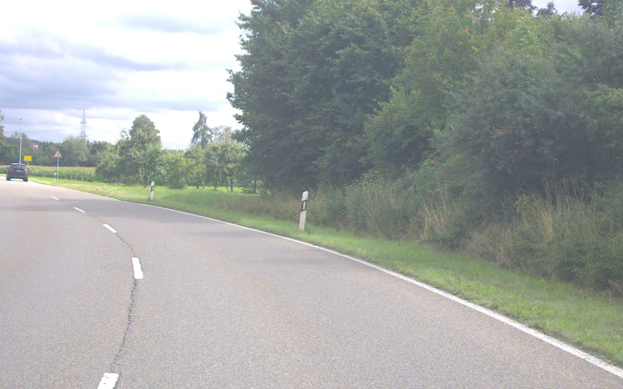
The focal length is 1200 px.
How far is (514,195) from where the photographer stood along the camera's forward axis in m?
22.2

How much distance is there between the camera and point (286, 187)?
154ft

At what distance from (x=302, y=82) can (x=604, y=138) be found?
73.7ft

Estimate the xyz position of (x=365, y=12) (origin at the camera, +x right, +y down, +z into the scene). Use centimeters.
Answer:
(170, -571, 3793)

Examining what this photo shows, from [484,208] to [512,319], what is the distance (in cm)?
929

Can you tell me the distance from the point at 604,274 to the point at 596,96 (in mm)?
4284

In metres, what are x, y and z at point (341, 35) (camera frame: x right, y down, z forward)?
(0.96, -5.06, 38.42)

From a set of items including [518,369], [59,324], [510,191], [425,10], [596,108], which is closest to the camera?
[518,369]

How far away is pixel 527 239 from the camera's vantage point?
62.1 ft

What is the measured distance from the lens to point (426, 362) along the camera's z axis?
9.84 meters

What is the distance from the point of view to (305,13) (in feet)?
150

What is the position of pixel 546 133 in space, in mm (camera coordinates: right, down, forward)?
(3811, -990, 19434)

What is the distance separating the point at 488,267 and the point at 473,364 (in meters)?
9.67

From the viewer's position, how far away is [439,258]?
20.4 m

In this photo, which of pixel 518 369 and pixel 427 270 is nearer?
pixel 518 369

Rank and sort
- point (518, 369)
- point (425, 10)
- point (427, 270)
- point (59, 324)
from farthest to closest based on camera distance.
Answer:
point (425, 10) → point (427, 270) → point (59, 324) → point (518, 369)

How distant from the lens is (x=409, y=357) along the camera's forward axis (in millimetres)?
10028

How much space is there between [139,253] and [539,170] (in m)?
7.51

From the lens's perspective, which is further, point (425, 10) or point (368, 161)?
point (425, 10)

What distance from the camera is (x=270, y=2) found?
45540 mm

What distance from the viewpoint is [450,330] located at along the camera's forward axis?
457 inches

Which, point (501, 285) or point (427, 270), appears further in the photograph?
point (427, 270)

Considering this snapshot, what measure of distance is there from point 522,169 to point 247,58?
36.2 metres
